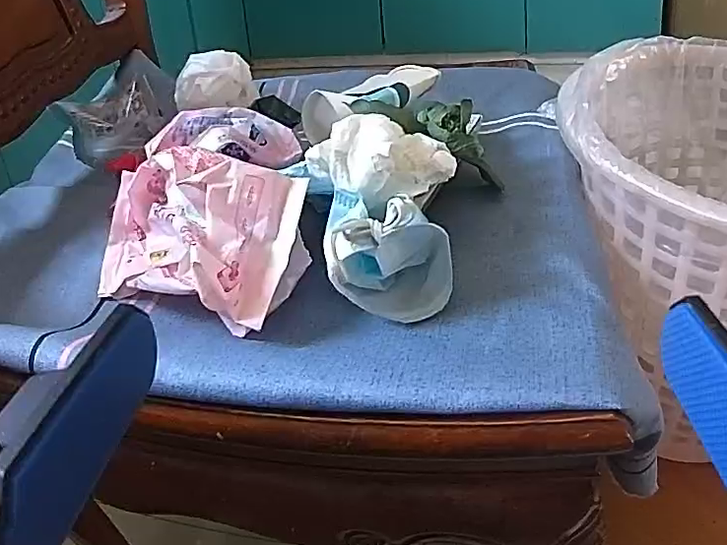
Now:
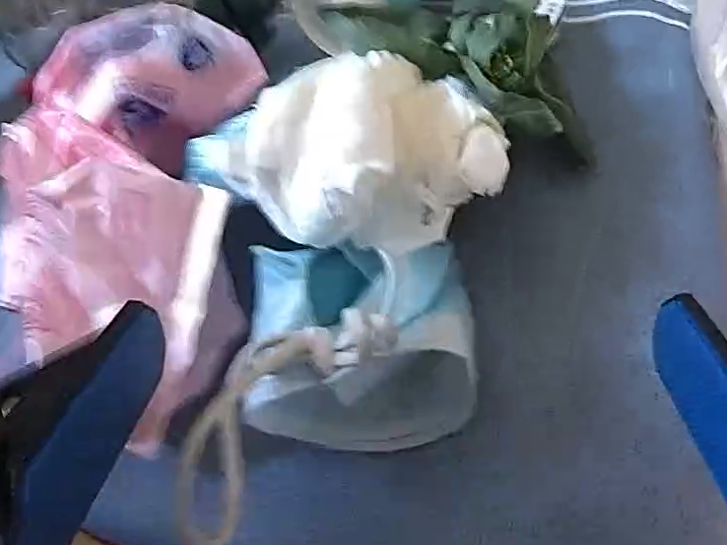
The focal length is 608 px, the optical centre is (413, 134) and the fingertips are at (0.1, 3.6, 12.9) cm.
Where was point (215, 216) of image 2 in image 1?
[301, 192]
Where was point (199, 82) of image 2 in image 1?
[265, 148]
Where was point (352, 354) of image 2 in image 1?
[391, 234]
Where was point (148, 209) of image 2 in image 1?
[262, 186]
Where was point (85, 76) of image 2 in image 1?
[193, 135]
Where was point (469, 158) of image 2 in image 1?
[437, 159]
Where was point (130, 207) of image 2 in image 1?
[251, 185]
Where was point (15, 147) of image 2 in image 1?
[151, 169]
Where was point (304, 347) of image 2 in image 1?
[366, 225]
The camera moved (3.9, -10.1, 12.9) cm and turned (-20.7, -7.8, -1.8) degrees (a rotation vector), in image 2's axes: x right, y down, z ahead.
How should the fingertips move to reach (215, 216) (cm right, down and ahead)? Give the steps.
Match in image 1: (301, 192)
Lens distortion: small
With the camera's turn undone = (301, 192) rotated by (20.7, 7.8, 1.8) degrees = (385, -34)
Shift in y = -34 - 216 = -250 px
Pixels from centre = -34 - 134 = -168 px
Depth = (focal length × move down - pixels from centre × move ahead) / shift = (608 × (-10.1) - (-168) × 12.9) / (-250) = (-6140.8 - (-2167.2)) / (-250) = -3973.6 / (-250) = 15.9 cm
Right of the camera ≈ -5.4 cm
Down from the camera ≈ 2.3 cm
From the fingertips = (right, down, depth) - fingertips = (-5.4, 2.3, 15.9) - (0.1, 3.6, 12.9) = (-5.5, -1.3, 3.0) cm
Between the fingers? no
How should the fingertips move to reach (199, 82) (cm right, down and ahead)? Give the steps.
Match in image 1: (265, 148)
Lens distortion: small
With the camera's turn undone = (265, 148) rotated by (20.7, 7.8, 1.8) degrees = (348, -81)
Shift in y = -81 - 82 = -163 px
Pixels from centre = -81 - 134 = -215 px
Depth = (focal length × move down - pixels from centre × move ahead) / shift = (608 × (-10.1) - (-215) × 12.9) / (-163) = (-6140.8 - (-2773.5)) / (-163) = -3367.3 / (-163) = 20.7 cm
Right of the camera ≈ -7.6 cm
Down from the camera ≈ -1.9 cm
From the fingertips = (right, down, depth) - fingertips = (-7.6, -1.9, 20.7) - (0.1, 3.6, 12.9) = (-7.7, -5.5, 7.8) cm
Between the fingers? no
